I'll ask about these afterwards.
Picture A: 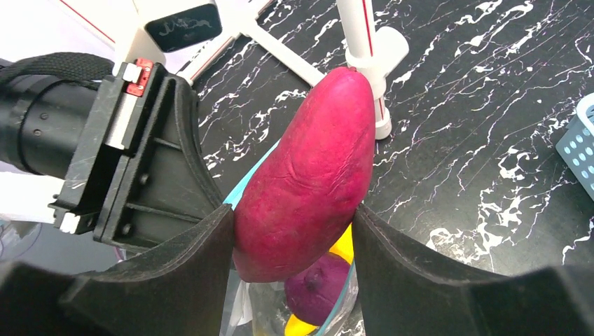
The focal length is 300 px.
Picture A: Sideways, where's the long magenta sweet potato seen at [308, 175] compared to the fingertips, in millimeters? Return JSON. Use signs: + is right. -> {"right_mm": 6}
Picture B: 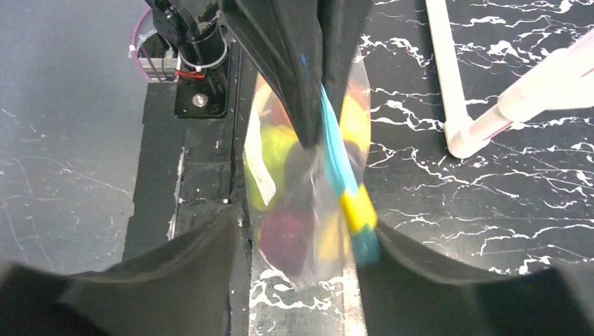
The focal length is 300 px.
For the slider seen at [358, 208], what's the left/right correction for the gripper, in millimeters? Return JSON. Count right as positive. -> {"right_mm": 23}
